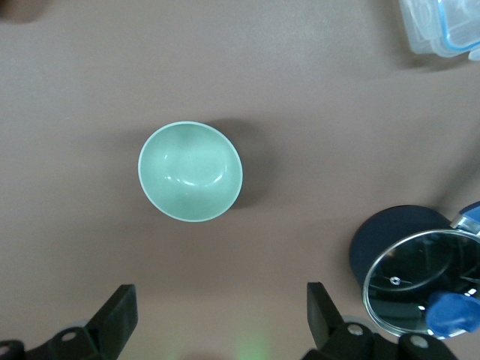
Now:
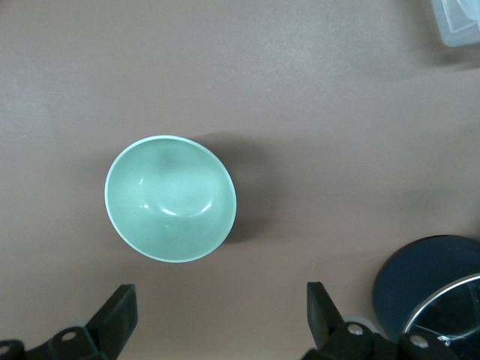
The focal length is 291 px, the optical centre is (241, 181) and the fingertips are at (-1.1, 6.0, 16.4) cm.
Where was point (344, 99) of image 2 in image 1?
[331, 93]
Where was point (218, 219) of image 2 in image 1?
[227, 189]
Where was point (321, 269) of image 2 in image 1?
[308, 231]
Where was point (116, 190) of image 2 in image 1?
[146, 165]
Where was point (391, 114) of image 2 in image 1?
[368, 106]
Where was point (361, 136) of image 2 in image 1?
[344, 123]
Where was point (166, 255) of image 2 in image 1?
[185, 215]
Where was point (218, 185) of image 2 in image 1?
[227, 162]
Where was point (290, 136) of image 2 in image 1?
[286, 123]
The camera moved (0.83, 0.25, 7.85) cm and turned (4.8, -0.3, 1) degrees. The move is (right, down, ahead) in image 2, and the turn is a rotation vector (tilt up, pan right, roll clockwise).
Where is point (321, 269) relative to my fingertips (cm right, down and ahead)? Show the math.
Match in image 1: (308, 231)
Lens distortion: small
With the camera's turn undone = (308, 231) rotated by (-4.8, 0.3, -1) degrees = (312, 255)
Shift in y = 255 - 269 = -14 px
Pixels from centre = 255 - 181 = 74 px
Depth = (focal length * move down - pixels from centre * move ahead) / shift = (291 * 0.25 - 74 * 7.85) / (-14) = (72.75 - 580.9) / (-14) = -508.15 / (-14) = 36.3 cm
Right of the camera = (x - centre x) * depth / focal length = (321 - 241) * 36.3 / 291 = 10.0 cm
Down from the camera = (y - centre y) * depth / focal length = (269 - 181) * 36.3 / 291 = 11.0 cm
From the fingertips = (right, down, depth) - fingertips = (10.0, 11.0, 36.3) - (-1.1, 6.0, 16.4) = (11.1, 5.0, 19.9) cm
Would the fingertips close on that exact spot? no
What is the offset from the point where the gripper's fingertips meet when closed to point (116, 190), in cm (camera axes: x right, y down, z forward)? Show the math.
Match in image 1: (146, 165)
Lens distortion: small
With the camera's turn undone = (146, 165) rotated by (-4.8, 0.3, -1) degrees = (148, 191)
Shift in x = 148 - 116 = 32 px
Pixels from centre = 148 - 241 = -93 px
Depth = (focal length * move right - pixels from centre * move ahead) / shift = (291 * 0.83 - (-93) * 7.85) / 32 = (241.53 - (-730.05)) / 32 = 971.58 / 32 = 30.4 cm
Right of the camera = (x - centre x) * depth / focal length = (116 - 241) * 30.4 / 291 = -13.1 cm
Down from the camera = (y - centre y) * depth / focal length = (190 - 181) * 30.4 / 291 = 0.9 cm
From the fingertips = (right, down, depth) - fingertips = (-13.1, 0.9, 30.4) - (-1.1, 6.0, 16.4) = (-12.0, -5.1, 14.0) cm
Would the fingertips close on that exact spot? no
